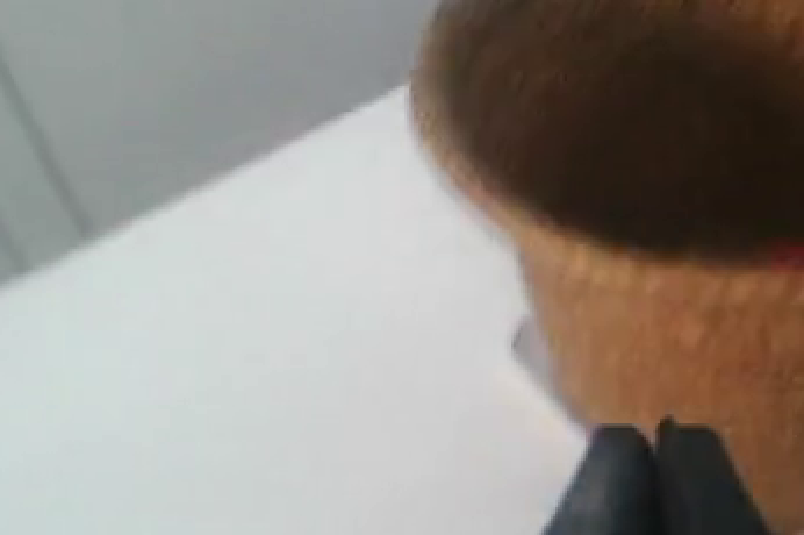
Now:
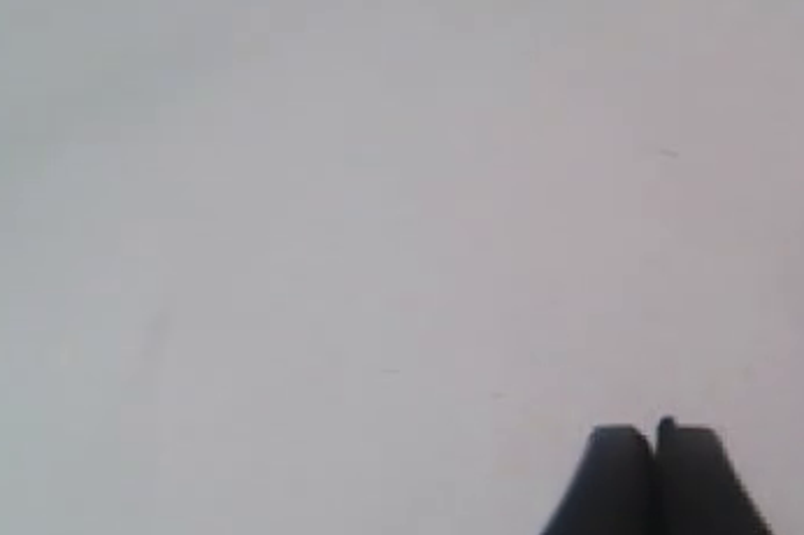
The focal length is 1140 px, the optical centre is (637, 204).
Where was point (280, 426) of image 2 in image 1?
out of view
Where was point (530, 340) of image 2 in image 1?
out of view
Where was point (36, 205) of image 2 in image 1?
out of view
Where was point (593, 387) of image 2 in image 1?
out of view
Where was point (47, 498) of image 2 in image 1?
out of view
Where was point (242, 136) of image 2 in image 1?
out of view
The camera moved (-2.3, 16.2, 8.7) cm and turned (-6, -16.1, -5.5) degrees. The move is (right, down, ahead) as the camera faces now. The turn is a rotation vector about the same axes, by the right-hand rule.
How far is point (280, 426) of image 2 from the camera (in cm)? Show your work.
Same point in image 1: out of view, so can't triangulate
Depth by eye ≈ 39.4 cm
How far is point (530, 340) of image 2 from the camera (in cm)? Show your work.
Same point in image 1: out of view, so can't triangulate
Depth by eye ≈ 40.4 cm
